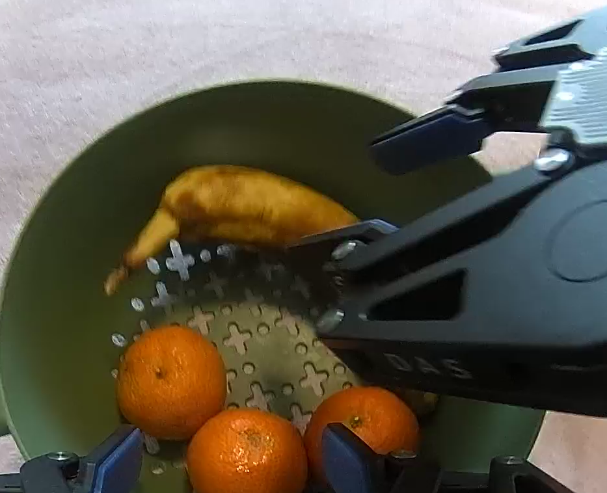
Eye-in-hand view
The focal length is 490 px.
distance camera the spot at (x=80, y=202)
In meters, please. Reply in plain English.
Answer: The image puts the spot at (x=80, y=202) at a depth of 0.181 m.
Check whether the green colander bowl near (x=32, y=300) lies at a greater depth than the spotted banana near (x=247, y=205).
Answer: no
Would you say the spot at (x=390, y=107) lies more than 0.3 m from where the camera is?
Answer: no
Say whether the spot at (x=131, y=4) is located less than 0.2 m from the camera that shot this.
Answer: no
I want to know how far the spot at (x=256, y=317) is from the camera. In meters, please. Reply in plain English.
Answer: The camera's distance to the spot at (x=256, y=317) comes out to 0.234 m.
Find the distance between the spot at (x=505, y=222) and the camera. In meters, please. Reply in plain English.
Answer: Measured from the camera, the spot at (x=505, y=222) is 0.097 m away.
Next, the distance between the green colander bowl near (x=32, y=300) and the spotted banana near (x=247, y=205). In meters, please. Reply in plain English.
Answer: Going straight from the green colander bowl near (x=32, y=300) to the spotted banana near (x=247, y=205) covers 0.099 m.
